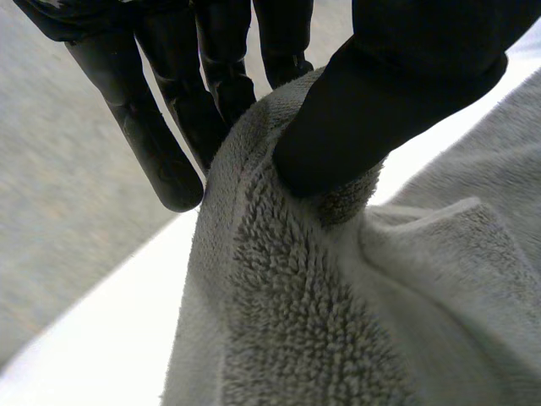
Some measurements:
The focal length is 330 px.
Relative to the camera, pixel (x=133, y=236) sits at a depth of 61cm.
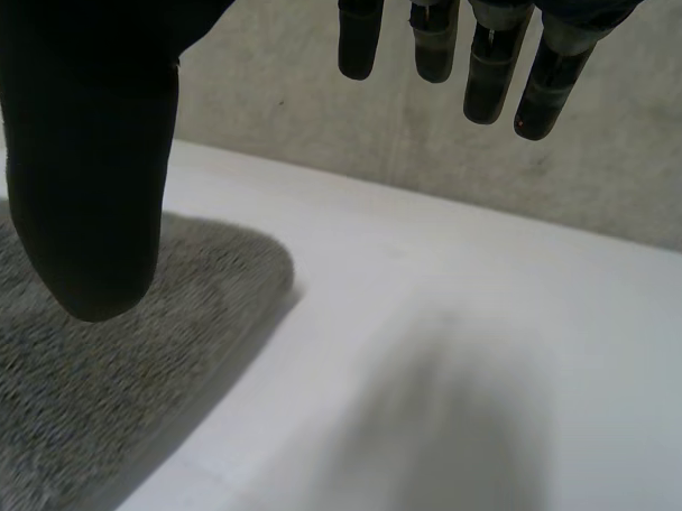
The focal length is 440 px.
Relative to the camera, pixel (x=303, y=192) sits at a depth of 61cm.
